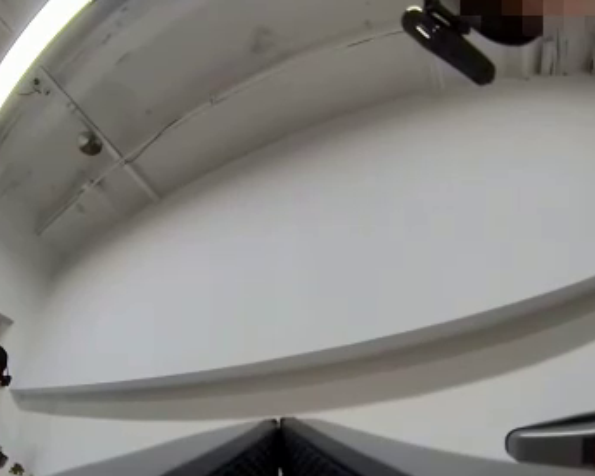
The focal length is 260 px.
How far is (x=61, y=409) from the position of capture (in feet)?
3.516

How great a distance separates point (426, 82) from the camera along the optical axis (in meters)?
1.678

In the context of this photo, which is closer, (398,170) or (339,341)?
(339,341)

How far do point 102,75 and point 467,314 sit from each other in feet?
8.411

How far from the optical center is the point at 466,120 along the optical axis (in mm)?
1329

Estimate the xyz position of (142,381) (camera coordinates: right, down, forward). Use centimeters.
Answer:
(-67.7, 60.8, 89.5)

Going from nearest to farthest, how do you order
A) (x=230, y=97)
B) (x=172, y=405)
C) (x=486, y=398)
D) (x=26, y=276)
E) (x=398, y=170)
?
1. (x=486, y=398)
2. (x=172, y=405)
3. (x=398, y=170)
4. (x=230, y=97)
5. (x=26, y=276)

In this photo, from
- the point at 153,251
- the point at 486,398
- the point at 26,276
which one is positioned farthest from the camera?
the point at 26,276

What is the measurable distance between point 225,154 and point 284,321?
5.012ft

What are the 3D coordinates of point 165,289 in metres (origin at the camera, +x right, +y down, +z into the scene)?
(-0.676, 0.248, 1.205)

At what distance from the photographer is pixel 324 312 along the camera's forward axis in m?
0.813

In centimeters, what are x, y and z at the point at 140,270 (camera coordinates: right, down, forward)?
(-96.6, 17.3, 143.1)

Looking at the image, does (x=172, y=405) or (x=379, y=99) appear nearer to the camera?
(x=172, y=405)

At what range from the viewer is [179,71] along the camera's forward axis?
1685 mm

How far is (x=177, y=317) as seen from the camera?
103.5cm

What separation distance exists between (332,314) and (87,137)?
1.929 m

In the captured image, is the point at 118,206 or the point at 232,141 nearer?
the point at 232,141

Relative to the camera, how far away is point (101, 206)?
205.7cm

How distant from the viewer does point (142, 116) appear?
6.032ft

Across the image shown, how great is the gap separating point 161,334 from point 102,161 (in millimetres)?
1819

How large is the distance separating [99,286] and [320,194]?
164.7 centimetres

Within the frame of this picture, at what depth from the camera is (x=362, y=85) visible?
67.10 inches

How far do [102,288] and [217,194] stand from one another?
1.046 m
